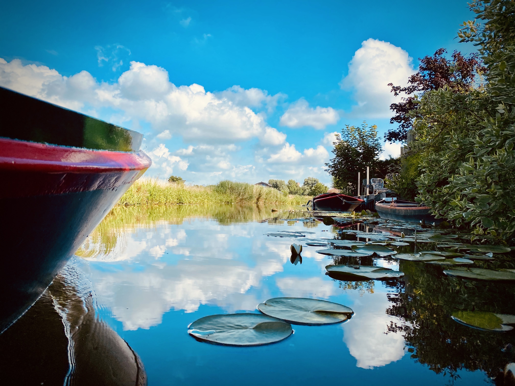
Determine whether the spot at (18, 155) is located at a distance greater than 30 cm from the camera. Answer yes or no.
Yes
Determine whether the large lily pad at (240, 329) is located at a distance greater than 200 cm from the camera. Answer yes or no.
No
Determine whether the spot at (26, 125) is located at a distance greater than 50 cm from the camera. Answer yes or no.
Yes
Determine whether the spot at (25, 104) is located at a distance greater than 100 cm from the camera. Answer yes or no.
No
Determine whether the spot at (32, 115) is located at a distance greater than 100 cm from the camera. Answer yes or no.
No
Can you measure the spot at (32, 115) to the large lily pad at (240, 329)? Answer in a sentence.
The distance from the spot at (32, 115) to the large lily pad at (240, 329) is 63.4 cm.
